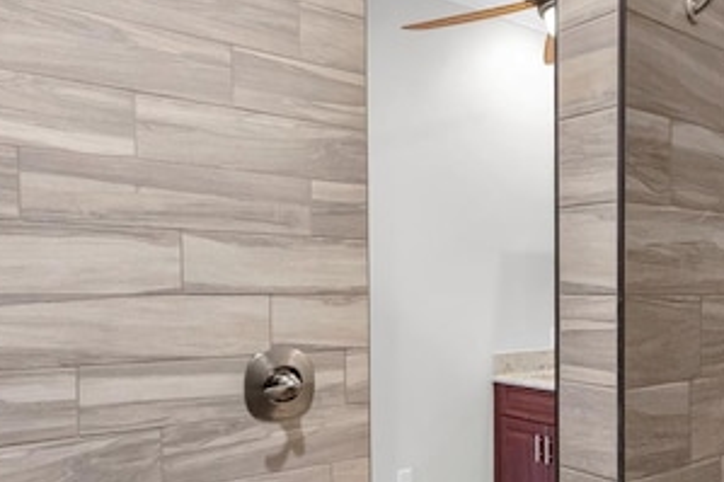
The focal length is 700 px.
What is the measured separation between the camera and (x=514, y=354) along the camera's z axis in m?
3.28

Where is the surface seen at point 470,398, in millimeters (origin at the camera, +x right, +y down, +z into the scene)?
(508, 725, 3128)

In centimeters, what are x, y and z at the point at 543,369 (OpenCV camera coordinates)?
(91, 64, 334)

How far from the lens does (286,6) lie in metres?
1.67

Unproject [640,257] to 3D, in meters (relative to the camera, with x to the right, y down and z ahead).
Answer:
(0.44, 0.03, 1.06)

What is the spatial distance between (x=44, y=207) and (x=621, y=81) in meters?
1.03

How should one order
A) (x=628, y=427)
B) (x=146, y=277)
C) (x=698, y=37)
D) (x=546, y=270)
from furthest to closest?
(x=546, y=270), (x=146, y=277), (x=698, y=37), (x=628, y=427)

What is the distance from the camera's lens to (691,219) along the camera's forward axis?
1.15 meters

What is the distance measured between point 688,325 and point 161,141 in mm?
1069

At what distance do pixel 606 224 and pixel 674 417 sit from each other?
36cm

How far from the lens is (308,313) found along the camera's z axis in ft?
5.36

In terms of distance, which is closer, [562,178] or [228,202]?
[562,178]

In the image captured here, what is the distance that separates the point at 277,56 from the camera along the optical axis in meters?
1.64

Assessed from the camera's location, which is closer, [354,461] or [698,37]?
[698,37]

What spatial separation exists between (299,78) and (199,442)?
2.70 ft

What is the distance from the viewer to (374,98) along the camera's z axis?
2962 millimetres

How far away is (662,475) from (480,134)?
7.74ft

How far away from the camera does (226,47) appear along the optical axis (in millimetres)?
1585

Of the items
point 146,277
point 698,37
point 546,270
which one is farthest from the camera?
point 546,270

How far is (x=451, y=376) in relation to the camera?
10.1 feet

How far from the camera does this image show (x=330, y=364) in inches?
65.2

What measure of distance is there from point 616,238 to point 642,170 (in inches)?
4.9

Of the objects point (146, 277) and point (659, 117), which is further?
point (146, 277)
